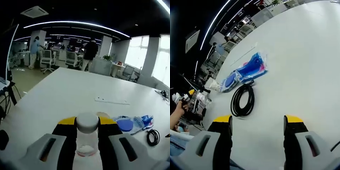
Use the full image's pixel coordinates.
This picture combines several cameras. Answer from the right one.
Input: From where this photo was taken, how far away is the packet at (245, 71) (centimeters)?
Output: 29.4 cm
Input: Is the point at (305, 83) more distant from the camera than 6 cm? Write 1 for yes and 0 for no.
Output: 1
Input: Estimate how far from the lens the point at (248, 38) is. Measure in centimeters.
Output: 68.9 cm
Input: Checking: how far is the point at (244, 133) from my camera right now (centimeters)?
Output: 17.7 cm
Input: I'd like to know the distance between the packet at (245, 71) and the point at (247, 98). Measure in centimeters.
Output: 11.3 cm
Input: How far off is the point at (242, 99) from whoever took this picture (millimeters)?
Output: 255 mm
